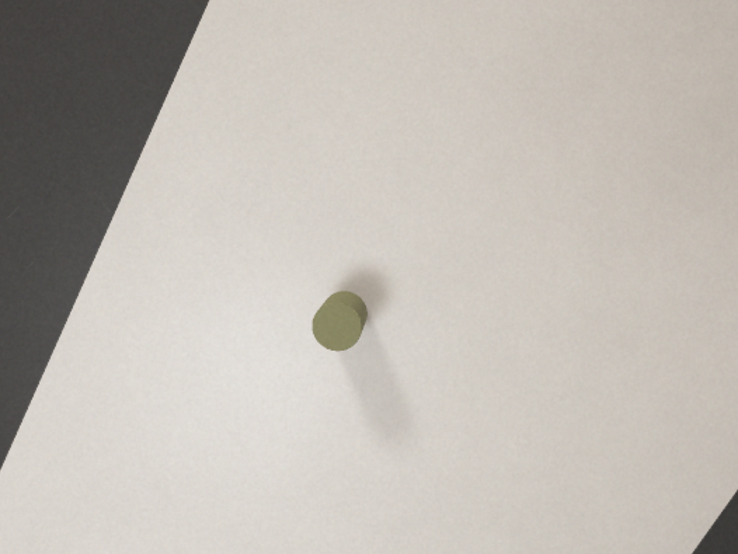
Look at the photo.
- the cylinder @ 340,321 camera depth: 0.370 metres.
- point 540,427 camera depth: 0.408 metres.
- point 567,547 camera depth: 0.420 metres.
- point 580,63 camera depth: 0.374 metres.
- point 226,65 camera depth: 0.391 metres.
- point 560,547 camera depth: 0.420 metres.
